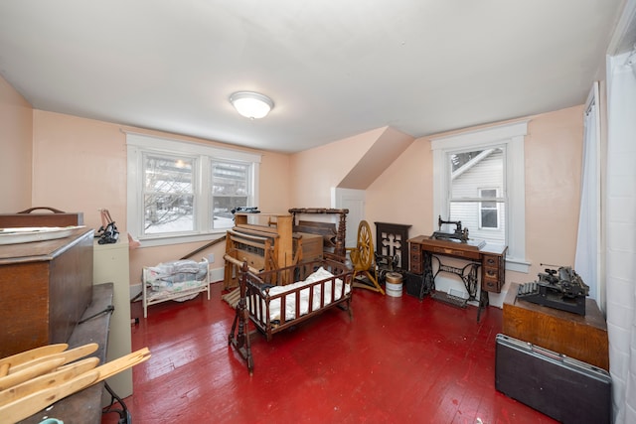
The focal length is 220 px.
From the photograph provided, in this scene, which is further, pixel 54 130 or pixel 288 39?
pixel 54 130

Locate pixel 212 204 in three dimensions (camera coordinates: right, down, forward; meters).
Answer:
(-1.73, -0.13, 3.67)

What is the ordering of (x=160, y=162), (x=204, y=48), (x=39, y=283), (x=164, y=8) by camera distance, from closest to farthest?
(x=39, y=283) → (x=164, y=8) → (x=204, y=48) → (x=160, y=162)

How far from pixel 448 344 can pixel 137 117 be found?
413cm

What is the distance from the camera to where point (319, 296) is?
2359 millimetres

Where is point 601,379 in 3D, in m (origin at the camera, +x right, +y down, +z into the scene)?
(1.61, 0.96, 1.28)

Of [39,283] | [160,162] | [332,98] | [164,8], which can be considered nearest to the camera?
[39,283]

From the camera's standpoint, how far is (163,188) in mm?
3281

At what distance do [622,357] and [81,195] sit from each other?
476 centimetres

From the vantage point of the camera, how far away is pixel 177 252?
11.0 feet

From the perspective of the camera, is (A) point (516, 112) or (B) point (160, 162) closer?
(A) point (516, 112)

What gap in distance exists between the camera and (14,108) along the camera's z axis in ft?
6.54

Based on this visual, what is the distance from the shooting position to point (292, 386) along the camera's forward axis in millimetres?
1639

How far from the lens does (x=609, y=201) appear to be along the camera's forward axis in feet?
4.10

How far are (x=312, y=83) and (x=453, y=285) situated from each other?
3.16 metres

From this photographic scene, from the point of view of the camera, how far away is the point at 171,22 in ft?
4.17

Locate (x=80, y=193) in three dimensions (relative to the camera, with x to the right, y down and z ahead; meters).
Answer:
(-2.81, -0.22, 2.67)

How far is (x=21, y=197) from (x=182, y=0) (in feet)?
8.60

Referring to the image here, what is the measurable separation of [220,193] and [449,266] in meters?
3.72

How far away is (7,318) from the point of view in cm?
64

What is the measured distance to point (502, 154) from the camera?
2.85 meters

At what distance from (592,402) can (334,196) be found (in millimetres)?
3008

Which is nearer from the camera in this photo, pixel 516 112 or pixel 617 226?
pixel 617 226
